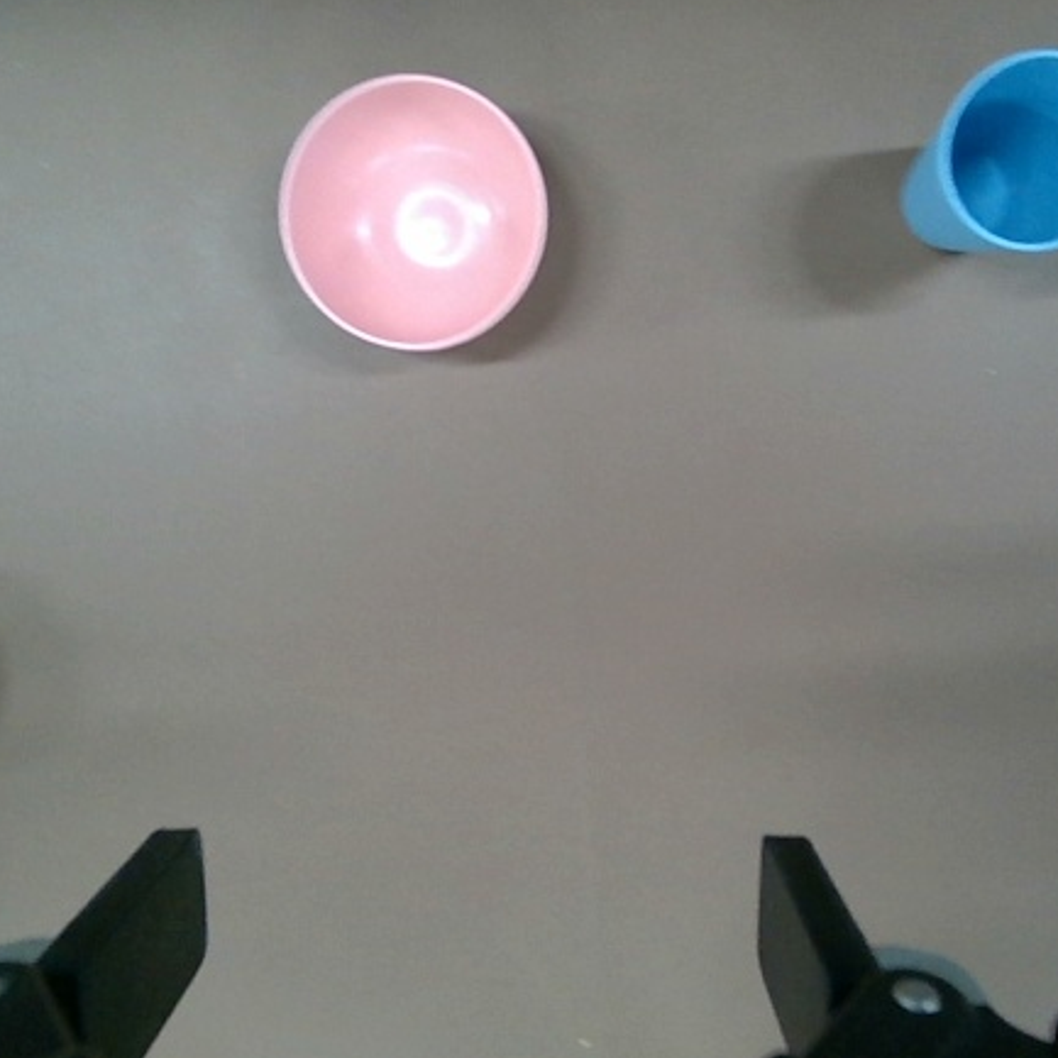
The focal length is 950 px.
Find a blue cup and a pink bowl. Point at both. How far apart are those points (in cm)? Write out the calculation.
Blue cup: at (1027, 167), depth ≈ 47.8 cm
Pink bowl: at (414, 196), depth ≈ 52.0 cm
Gap in the image plane ≈ 31.8 cm
Depth gap = 52.0 - 47.8 = 4.2 cm
Straight-line distance = √(gap in the image plane² + depth gap²) = √(31.8² + 4.2²) = 32.1 cm
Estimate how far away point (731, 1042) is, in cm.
58.1
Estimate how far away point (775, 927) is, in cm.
13.7
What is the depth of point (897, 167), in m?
0.507
